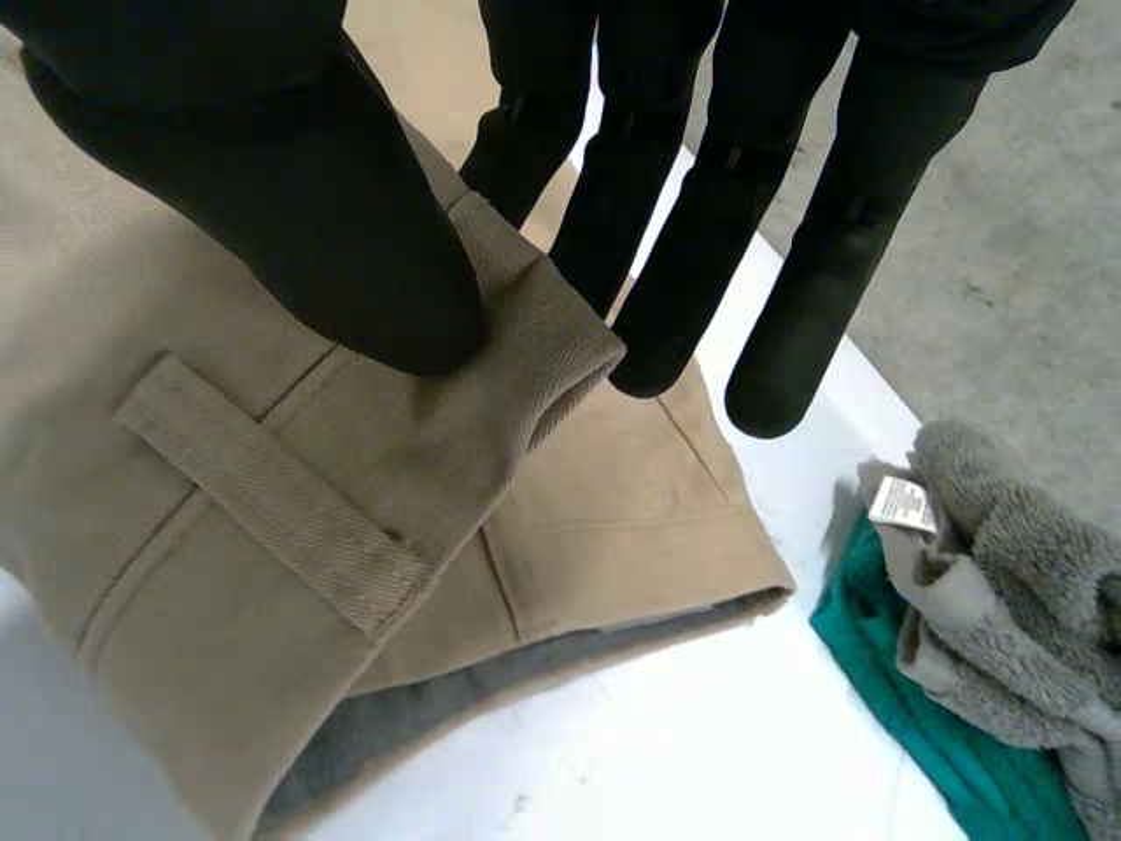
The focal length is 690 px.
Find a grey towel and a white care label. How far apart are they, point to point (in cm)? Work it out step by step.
Grey towel: pixel (1009, 640), depth: about 26.3 cm
White care label: pixel (901, 503), depth: about 35.2 cm
Offset in the image plane: about 4.1 cm
Depth offset = 35.2 - 26.3 = 8.9 cm
Total distance = sqrt(offset in the image plane^2 + depth offset^2) = sqrt(4.1^2 + 8.9^2) = 9.8 cm
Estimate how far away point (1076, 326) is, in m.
0.580
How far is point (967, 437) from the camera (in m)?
0.380
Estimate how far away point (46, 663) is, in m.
0.147
